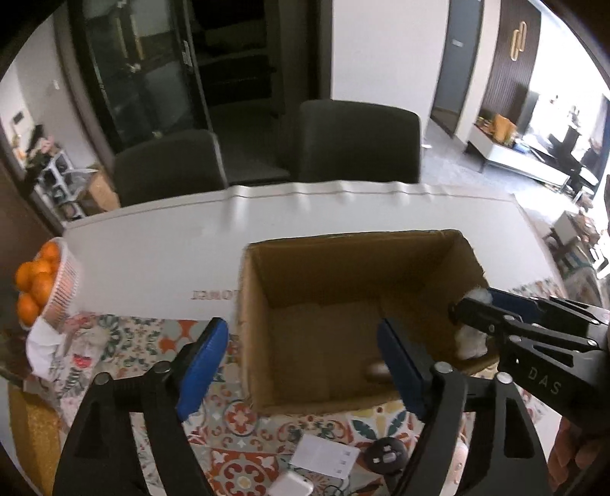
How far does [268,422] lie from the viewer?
0.251m

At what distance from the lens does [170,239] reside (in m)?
0.424

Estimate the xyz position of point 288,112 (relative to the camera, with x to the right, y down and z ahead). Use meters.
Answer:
(-0.087, -0.937, 1.283)

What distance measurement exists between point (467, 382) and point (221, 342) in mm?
111

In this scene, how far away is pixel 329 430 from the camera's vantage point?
0.244 meters

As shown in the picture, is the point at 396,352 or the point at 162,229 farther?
the point at 162,229

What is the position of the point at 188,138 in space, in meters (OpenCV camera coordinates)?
(-0.272, -0.288, 0.457)

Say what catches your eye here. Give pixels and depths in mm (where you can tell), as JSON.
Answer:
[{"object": "blue mask", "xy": [473, 340]}, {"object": "white block", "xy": [292, 487]}, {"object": "white card", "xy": [328, 456], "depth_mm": 210}, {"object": "open cardboard box", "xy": [252, 324]}]

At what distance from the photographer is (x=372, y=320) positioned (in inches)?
12.36

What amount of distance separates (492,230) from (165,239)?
73.1cm

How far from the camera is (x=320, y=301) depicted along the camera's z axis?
32.5 centimetres

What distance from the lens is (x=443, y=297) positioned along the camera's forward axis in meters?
0.268

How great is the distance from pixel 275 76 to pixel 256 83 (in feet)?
5.788

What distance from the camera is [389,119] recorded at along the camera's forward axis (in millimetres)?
538

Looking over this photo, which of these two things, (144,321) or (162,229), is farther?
(162,229)

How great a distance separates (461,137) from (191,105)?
8.906 feet

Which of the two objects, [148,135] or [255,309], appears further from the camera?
[148,135]

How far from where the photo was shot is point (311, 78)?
102.5 centimetres
